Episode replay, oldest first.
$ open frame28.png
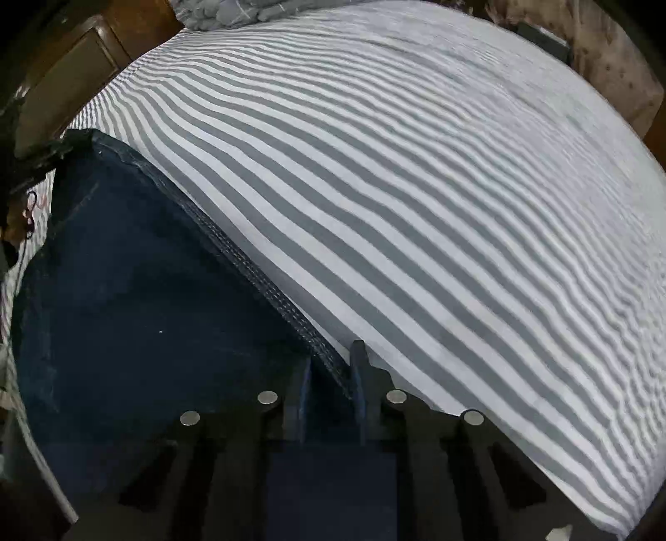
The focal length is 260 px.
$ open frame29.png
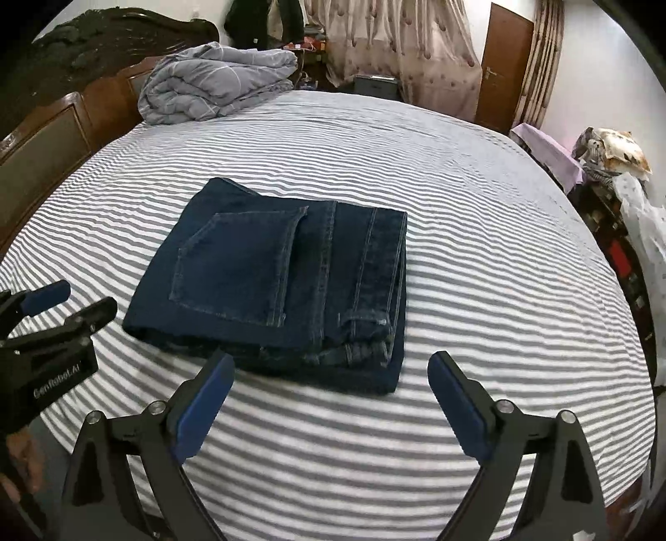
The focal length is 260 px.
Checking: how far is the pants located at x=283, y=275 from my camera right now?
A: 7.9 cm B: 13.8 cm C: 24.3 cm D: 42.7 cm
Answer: C
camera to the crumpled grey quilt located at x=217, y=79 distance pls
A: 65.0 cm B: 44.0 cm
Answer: A
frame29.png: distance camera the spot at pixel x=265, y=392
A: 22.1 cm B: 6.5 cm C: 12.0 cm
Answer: A
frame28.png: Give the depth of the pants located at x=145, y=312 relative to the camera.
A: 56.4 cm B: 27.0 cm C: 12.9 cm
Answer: C
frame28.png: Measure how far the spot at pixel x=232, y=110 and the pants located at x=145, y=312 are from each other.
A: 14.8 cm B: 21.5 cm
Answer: B
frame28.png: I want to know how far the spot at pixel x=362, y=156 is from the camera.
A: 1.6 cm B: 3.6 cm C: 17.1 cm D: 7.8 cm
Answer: C
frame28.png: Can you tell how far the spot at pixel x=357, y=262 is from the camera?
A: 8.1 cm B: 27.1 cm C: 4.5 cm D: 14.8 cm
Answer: D
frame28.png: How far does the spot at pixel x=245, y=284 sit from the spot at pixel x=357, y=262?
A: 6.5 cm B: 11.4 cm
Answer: A
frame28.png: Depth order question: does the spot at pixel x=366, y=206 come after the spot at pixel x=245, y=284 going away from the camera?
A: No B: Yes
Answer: B
